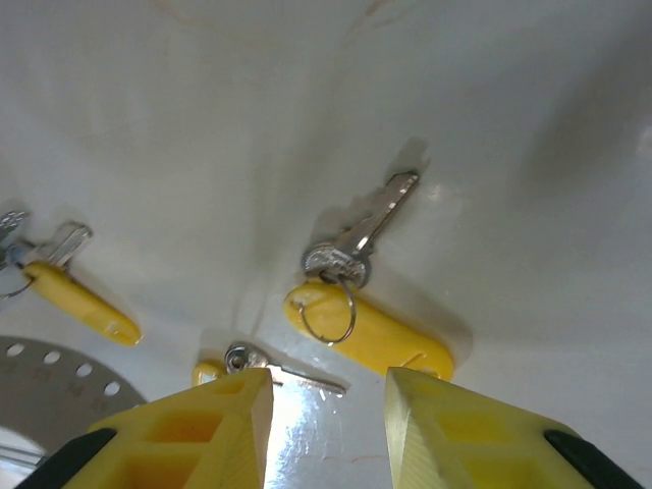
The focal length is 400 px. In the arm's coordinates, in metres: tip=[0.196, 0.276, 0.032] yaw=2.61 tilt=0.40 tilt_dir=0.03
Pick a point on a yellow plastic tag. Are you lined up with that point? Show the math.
Yellow plastic tag: at (381, 341)
Going straight down, the gripper lands at: (349, 336)
Error right in the picture ≈ 0.008 m
Error up in the picture ≈ 0.001 m
Picture right, in the arm's axes = (cos(yaw), sin(yaw)) = (cos(2.61), sin(2.61)) = (-0.862, 0.507)
Picture up, in the arm's axes = (-sin(yaw), cos(yaw)) = (-0.507, -0.862)
Move = error right × picture right + error up × picture up = 0.008 × (-0.862, 0.507) + 0.001 × (-0.507, -0.862) = (-0.007, 0.003) m
Target = tip + move = (0.196, 0.276) + (-0.007, 0.003) = (0.189, 0.279) m
Distance to move = √((-0.007)² + 0.003²) = 0.008 m
Lined up (within 0.02 m)? 0.008 < 0.02, so yes
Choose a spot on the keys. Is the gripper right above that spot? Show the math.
Keys: at (367, 223)
Going straight down, the gripper lands at: (349, 336)
Error right in the picture ≈ 0.001 m
Error up in the picture ≈ 0.035 m
Picture right, in the arm's axes = (cos(yaw), sin(yaw)) = (cos(2.61), sin(2.61)) = (-0.862, 0.507)
Picture up, in the arm's axes = (-sin(yaw), cos(yaw)) = (-0.507, -0.862)
Move = error right × picture right + error up × picture up = 0.001 × (-0.862, 0.507) + 0.035 × (-0.507, -0.862) = (-0.019, -0.030) m
Target = tip + move = (0.196, 0.276) + (-0.019, -0.030) = (0.177, 0.246) m
Distance to move = √((-0.019)² + (-0.030)²) = 0.036 m
Lined up (within 0.02 m)? 0.036 ≥ 0.02, so no
